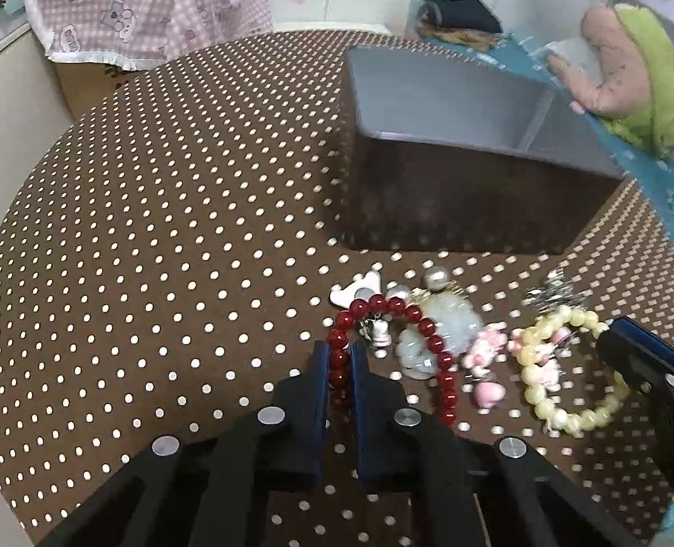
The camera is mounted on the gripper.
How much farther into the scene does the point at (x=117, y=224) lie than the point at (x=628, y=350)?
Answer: 5.3 centimeters.
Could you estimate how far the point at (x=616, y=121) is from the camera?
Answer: 90.4 centimeters.
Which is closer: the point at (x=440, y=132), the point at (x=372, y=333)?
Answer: The point at (x=372, y=333).
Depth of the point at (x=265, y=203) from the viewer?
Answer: 18.2 centimeters.
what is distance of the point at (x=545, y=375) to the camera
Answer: 13.1 centimeters.
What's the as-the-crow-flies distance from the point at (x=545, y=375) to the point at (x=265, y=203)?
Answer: 16.8 centimeters.
